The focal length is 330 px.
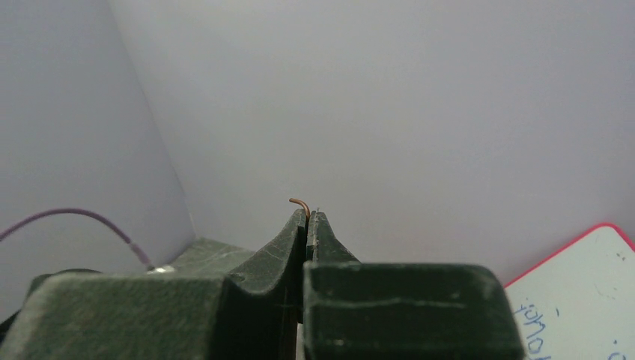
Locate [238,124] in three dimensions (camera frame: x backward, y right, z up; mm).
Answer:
(-769, -201, 127)

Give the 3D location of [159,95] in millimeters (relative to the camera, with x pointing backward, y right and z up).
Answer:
(-843, -427, 216)

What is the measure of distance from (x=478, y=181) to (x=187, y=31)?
0.673 meters

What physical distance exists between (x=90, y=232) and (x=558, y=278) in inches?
38.29

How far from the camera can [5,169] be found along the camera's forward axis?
614 mm

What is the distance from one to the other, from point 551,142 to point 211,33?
2.181ft

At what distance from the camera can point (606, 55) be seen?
424mm

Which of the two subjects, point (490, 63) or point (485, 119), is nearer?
point (490, 63)

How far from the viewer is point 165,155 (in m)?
0.929

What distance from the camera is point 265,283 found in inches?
2.69

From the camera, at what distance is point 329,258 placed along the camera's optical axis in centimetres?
8.8

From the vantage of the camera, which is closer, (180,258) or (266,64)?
(266,64)

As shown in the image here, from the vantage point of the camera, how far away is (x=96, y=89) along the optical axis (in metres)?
0.743

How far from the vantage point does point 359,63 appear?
0.574 meters

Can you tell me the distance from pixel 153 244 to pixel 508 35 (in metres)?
0.970

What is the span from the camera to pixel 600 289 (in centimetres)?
46.7

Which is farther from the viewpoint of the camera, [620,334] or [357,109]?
[357,109]

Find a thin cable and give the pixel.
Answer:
[298, 201]
